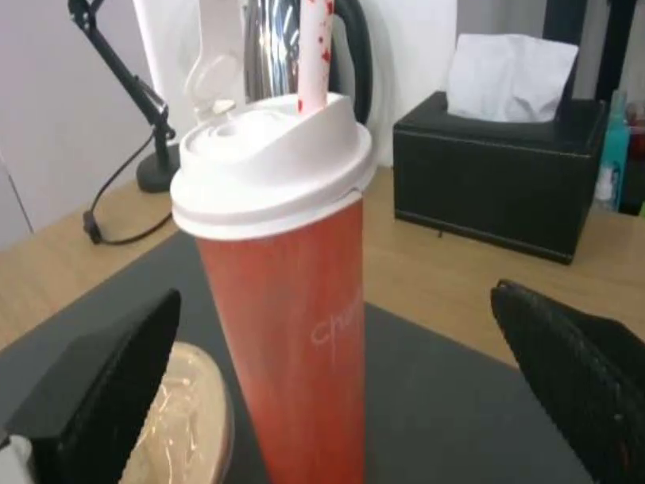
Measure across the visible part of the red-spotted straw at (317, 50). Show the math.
True span ~ 1.1 cm
Opposite edges: (299, 49), (330, 51)
Span in pixels = sqrt((330 - 299)**2 + (51 - 49)**2) = 31 px
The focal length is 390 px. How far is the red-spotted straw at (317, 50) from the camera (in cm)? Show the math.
Distance = focal length * true span / span in pixels = 390 * 1.1 / 31 = 13.8 cm
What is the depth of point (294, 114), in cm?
15.3
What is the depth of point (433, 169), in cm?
45.0
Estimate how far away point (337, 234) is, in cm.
15.0
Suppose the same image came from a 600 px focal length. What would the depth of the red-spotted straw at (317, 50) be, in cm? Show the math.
Distance = focal length * true span / span in pixels = 600 * 1.1 / 31 = 21.3 cm
